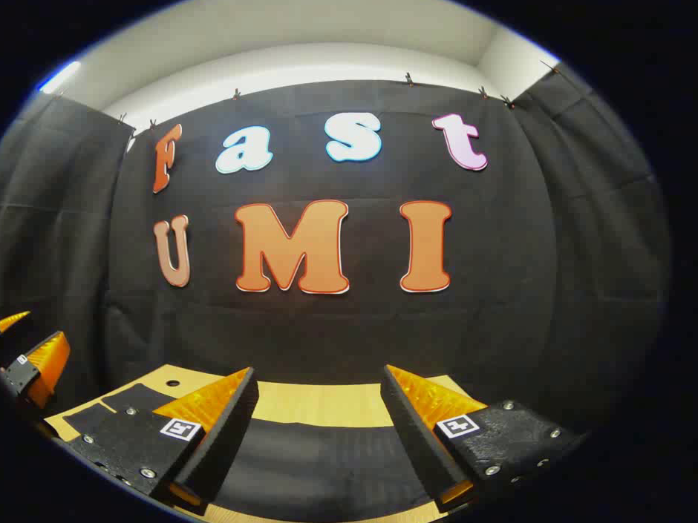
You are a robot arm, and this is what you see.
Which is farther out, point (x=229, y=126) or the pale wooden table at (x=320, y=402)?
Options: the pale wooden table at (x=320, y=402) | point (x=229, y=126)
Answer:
point (x=229, y=126)
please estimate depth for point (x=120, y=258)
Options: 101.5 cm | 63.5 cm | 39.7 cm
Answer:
63.5 cm
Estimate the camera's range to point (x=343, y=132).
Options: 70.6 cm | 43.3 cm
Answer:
70.6 cm
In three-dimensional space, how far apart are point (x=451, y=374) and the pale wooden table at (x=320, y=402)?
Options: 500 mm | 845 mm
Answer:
500 mm
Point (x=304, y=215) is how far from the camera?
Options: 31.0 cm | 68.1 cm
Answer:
68.1 cm
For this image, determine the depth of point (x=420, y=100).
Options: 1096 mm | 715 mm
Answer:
715 mm
